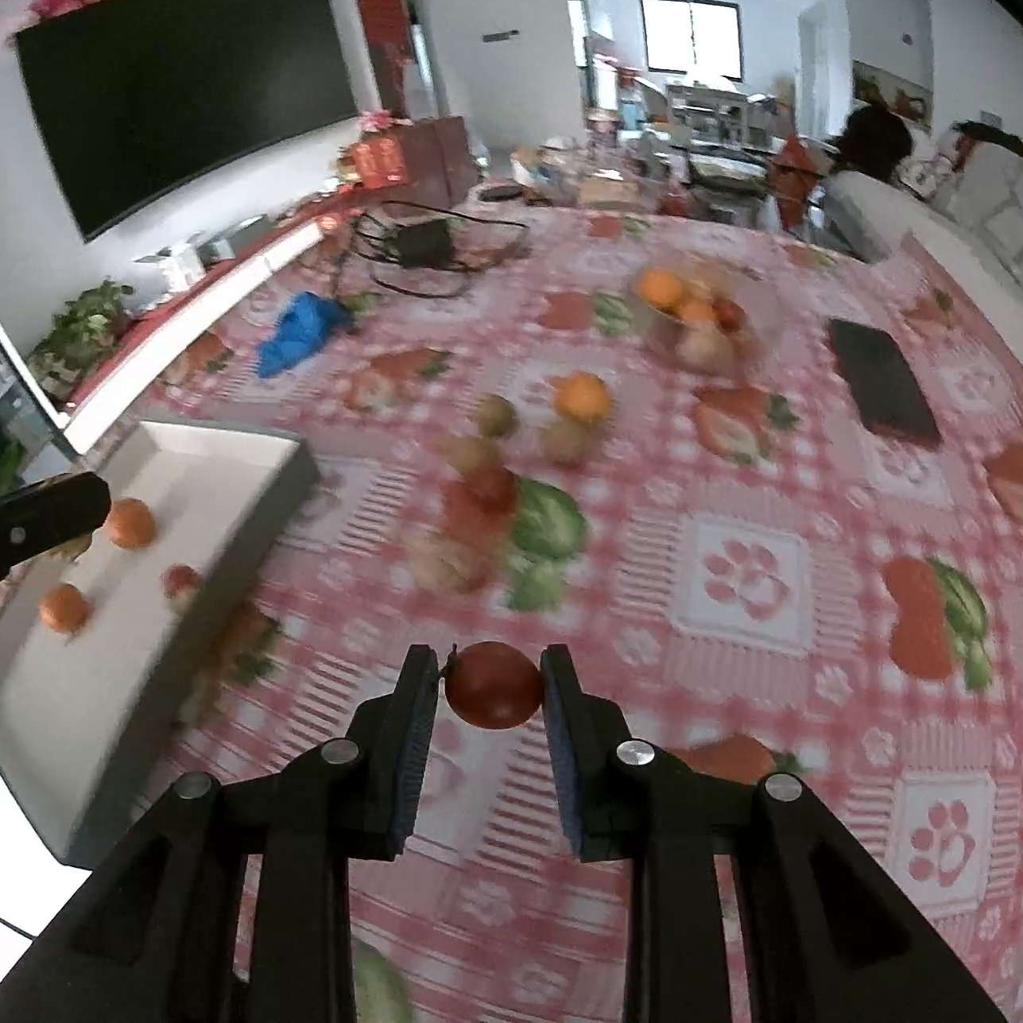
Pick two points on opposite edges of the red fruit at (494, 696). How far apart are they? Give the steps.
Real size ≈ 2.2 cm
Edges: (494, 641), (494, 730)
Size in pixels = 730 - 641 = 89 px
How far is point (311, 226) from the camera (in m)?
1.891
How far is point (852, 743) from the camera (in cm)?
15.7
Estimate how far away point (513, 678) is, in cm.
11.1
